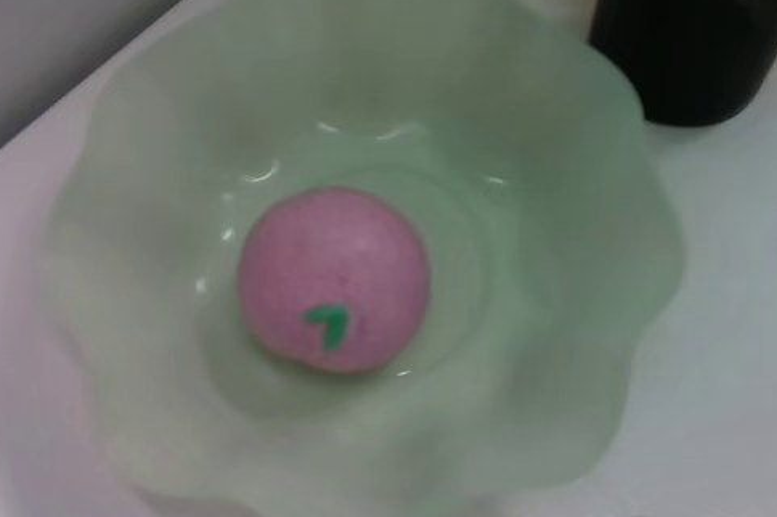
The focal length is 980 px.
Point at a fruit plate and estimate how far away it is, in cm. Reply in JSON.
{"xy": [418, 89], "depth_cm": 40.9}
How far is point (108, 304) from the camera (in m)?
0.343
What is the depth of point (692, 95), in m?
0.405
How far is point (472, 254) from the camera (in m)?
0.390
